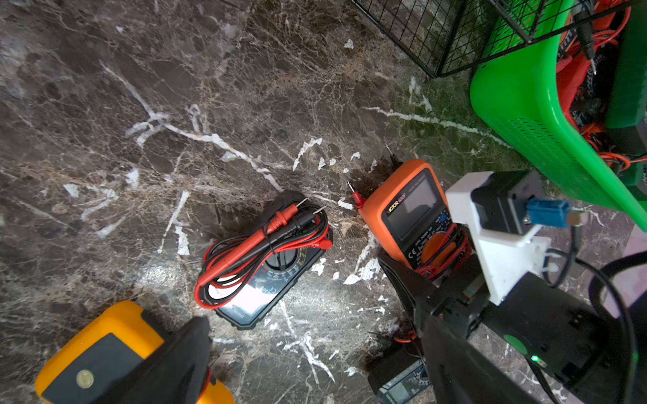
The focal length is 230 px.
Is the orange multimeter @ column 410, row 216 to the right of the gripper? Yes or no? yes
Out of the green basket @ column 524, row 115 and the black multimeter @ column 262, row 258, which is farther from where the gripper's fingertips are? green basket
To be placed on the green basket @ column 524, row 115, does the orange multimeter @ column 410, row 216 have to go down or up in the frame? up
